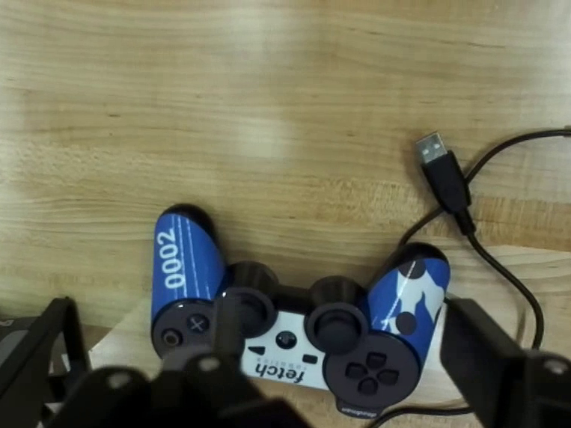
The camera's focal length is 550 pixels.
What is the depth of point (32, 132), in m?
0.298
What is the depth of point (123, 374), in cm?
11.3
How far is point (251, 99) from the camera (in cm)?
28.3
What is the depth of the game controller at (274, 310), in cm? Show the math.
Physical size ≈ 13.9 cm
Opposite edges: (152, 290), (432, 337)
Size in the image = sqrt((432 - 152)^2 + (337 - 290)^2) = 284 px
Distance from the camera = focal length * physical size / size in the image = 550 * 13.9 / 284 = 26.9 cm
